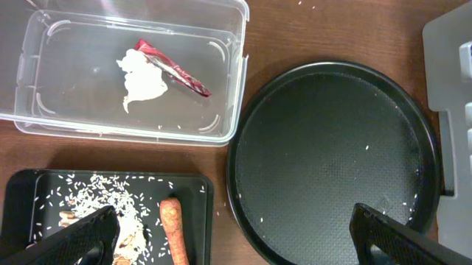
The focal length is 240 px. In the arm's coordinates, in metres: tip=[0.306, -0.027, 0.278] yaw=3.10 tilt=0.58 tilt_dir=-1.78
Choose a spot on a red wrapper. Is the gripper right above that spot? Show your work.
Red wrapper: pixel (159, 59)
Spot straight below the gripper: (215, 174)
Offset right in the picture ≈ -0.087 m
Offset up in the picture ≈ 0.168 m
Picture right, in the arm's axes = (cos(yaw), sin(yaw)) = (cos(3.10), sin(3.10)) = (-0.999, 0.042)
Picture up, in the arm's axes = (-sin(yaw), cos(yaw)) = (-0.042, -0.999)
Move = offset right × picture right + offset up × picture up = -0.087 × (-0.999, 0.042) + 0.168 × (-0.042, -0.999) = (0.080, -0.171) m
Goal = tip + move = (0.306, -0.027) + (0.080, -0.171) = (0.386, -0.198) m
Distance to move = √(0.080² + (-0.171)²) = 0.189 m
Lined up (within 0.02 m)? 0.189 ≥ 0.02, so no
